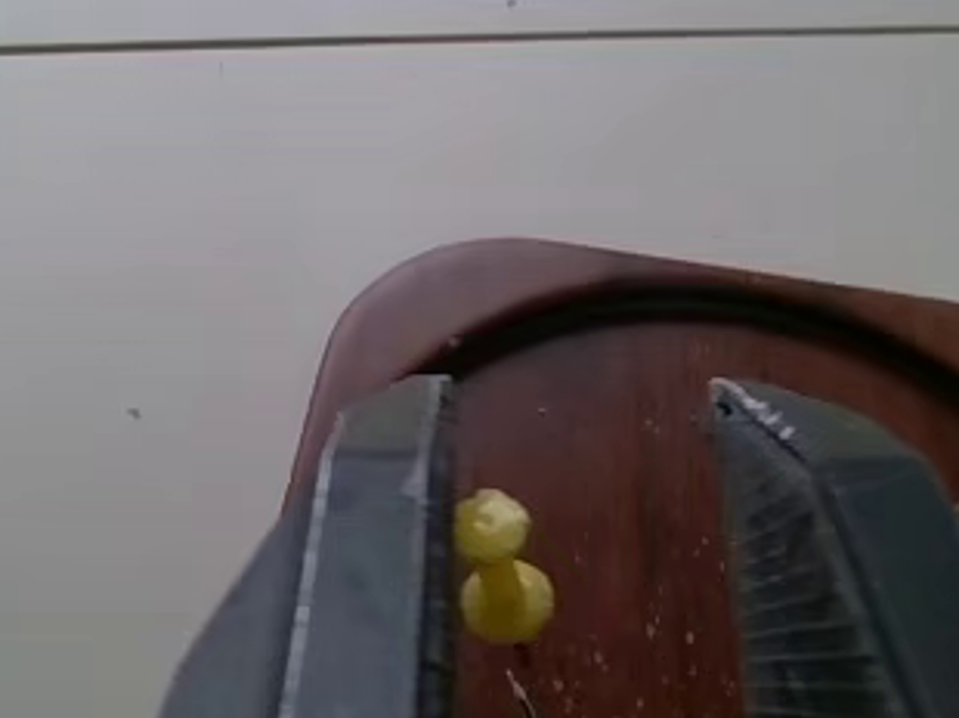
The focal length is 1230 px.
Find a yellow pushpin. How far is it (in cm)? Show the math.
Pixel: (508, 595)
Endpoints: (497, 489), (511, 643)
Span in pixels = √((511 − 497)² + (643 − 489)²) = 155 px
Real span ≈ 1.6 cm
Distance = focal length × real span / span in pixels = 1230 × 1.6 / 155 = 12.7 cm
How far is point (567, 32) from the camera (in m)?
0.20
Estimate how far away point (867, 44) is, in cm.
20.0
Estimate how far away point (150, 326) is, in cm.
16.0
